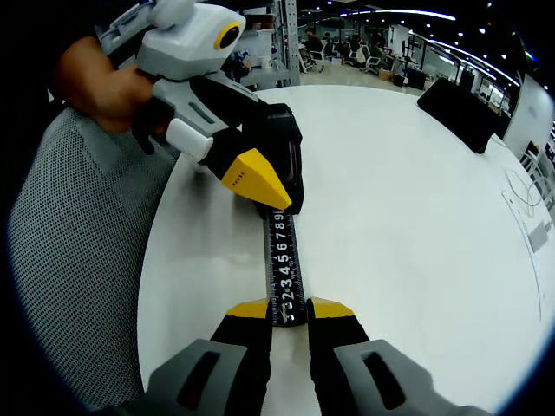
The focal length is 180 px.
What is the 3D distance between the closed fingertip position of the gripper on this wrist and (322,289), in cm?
2.6

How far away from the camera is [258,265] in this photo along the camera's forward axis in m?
0.15

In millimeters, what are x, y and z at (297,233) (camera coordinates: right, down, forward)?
(12, 19, 160)

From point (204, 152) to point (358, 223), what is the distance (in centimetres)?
14.1

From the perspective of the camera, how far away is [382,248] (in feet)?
0.47

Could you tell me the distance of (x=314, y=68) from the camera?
9.839ft

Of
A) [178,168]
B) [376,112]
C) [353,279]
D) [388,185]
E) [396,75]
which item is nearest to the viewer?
[353,279]

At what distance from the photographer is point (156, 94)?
0.275ft

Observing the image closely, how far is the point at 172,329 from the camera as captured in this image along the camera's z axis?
11.2 cm

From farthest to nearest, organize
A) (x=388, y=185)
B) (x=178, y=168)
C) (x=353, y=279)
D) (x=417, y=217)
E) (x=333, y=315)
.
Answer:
(x=178, y=168) > (x=388, y=185) > (x=417, y=217) > (x=353, y=279) > (x=333, y=315)

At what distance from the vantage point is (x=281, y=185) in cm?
12.9

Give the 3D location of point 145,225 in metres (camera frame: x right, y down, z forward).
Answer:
(-0.177, 0.018, 0.186)

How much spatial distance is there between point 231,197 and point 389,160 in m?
0.21

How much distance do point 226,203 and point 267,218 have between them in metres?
0.06

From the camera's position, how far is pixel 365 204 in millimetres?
173

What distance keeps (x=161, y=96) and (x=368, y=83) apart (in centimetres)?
376.6

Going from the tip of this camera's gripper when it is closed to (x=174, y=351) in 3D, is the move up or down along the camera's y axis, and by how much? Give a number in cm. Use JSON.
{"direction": "down", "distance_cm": 5.6}

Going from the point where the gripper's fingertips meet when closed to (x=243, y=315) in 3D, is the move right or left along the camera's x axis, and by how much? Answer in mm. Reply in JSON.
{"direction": "left", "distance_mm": 25}

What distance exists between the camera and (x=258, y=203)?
0.532ft

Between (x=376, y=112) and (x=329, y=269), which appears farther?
(x=376, y=112)

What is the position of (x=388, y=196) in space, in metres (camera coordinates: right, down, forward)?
(0.113, -0.017, 0.176)

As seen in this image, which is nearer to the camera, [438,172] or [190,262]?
[190,262]

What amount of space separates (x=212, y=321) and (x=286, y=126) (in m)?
0.16

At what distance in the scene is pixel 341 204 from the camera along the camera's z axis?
0.573 ft

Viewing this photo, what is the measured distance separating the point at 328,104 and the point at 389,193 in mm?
250

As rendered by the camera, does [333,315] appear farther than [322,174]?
No

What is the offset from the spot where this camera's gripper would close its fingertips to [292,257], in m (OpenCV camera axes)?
(0.002, -0.028, 0.006)
